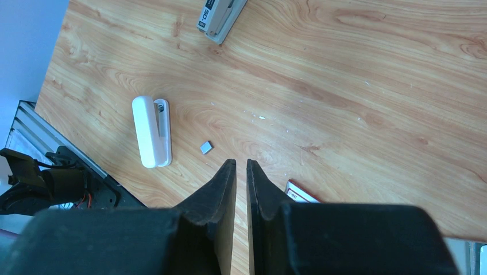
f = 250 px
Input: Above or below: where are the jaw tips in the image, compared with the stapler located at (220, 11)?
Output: Below
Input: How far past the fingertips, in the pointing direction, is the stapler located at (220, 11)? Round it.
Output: About 25 cm
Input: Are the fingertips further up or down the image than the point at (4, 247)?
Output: Up
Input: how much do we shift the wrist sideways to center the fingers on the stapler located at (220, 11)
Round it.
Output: Left by 2 cm
